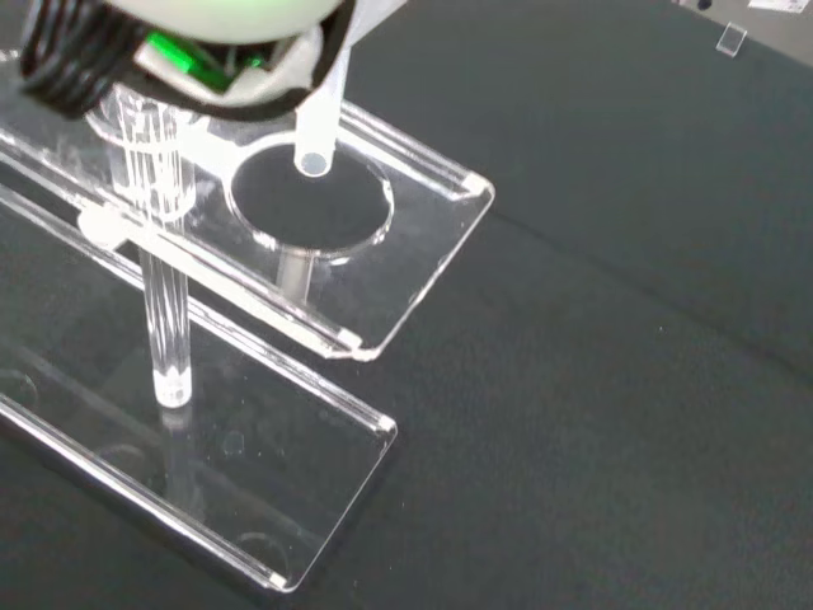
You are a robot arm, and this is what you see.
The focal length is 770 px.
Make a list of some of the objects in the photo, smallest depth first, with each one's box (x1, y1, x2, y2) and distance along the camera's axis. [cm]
clear plastic tube: [102, 88, 196, 408]; 21.5 cm
small clear plastic piece: [0, 186, 396, 592]; 36.8 cm
clear acrylic rack: [0, 0, 494, 592]; 38.6 cm
small clear plastic piece: [716, 23, 747, 58]; 67.0 cm

